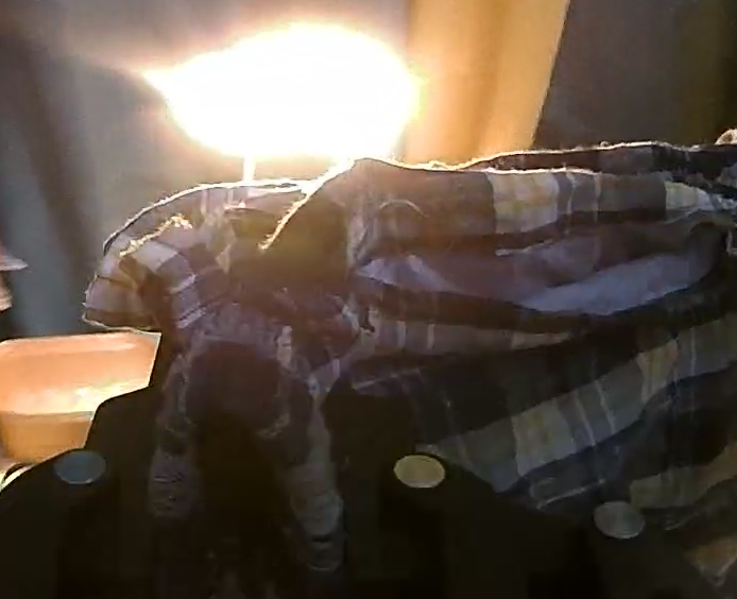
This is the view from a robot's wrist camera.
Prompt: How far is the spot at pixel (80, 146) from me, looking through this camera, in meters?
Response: The depth is 0.461 meters.

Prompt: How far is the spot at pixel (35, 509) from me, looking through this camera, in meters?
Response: The depth is 0.069 meters.

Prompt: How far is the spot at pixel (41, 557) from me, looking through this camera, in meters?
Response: The depth is 0.062 meters.

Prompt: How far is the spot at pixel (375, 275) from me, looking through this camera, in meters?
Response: The depth is 0.114 meters.

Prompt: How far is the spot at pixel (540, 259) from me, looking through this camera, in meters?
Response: The depth is 0.127 meters.

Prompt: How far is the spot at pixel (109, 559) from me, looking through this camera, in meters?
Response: The depth is 0.072 meters.

